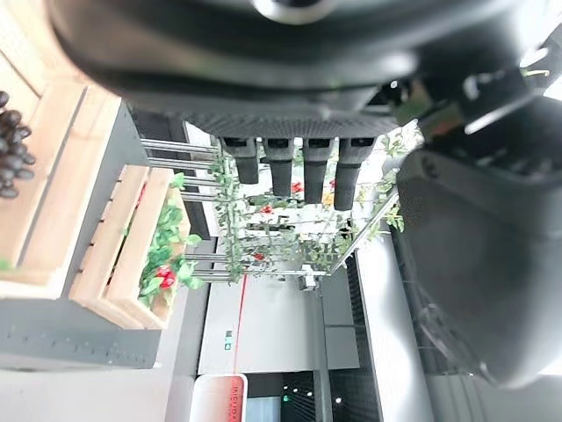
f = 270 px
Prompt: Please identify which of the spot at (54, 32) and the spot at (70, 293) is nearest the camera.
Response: The spot at (54, 32).

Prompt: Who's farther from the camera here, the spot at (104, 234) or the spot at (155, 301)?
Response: The spot at (155, 301) sits farther back.

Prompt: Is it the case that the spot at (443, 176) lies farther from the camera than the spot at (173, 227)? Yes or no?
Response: no

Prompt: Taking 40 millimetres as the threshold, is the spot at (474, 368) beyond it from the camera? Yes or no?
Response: yes

